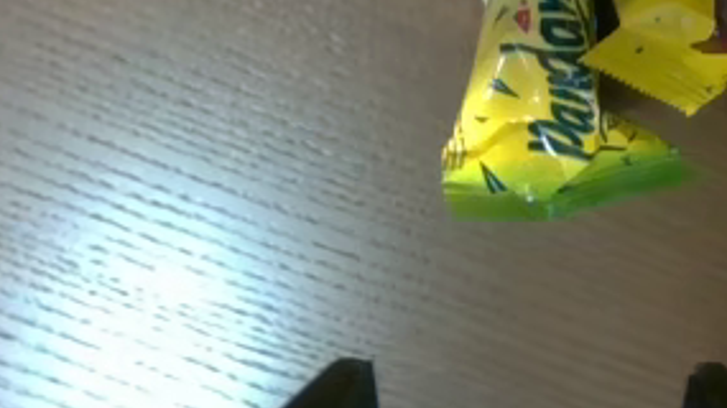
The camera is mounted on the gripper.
**Question:** the depth at the spot at (105, 358)? A rough figure will do. Tell me briefly.
**Answer:** Maybe 236 millimetres.

**Question:** Is the spot at (506, 195) nearer to the camera than the spot at (511, 309), or the other way round? Answer in a sentence.
**Answer:** The spot at (506, 195) sits closer.

**Question:** depth from camera for the spot at (493, 82)
A rough figure will do. Tell me briefly.
**Answer:** Estimated at 179 millimetres.

**Question:** Tell me the distance between the camera and the spot at (478, 146). A rough figure will do. Tell me briefly.
**Answer:** 185 millimetres, roughly.

**Question:** depth check: the spot at (587, 95) vs the spot at (427, 118), which is farther
Answer in a sentence.
**Answer:** That's the spot at (427, 118).

**Question:** Distance between the spot at (511, 309) and the spot at (427, 118) please
A rough figure will do. Tell me briefly.
**Answer:** Roughly 58 millimetres.

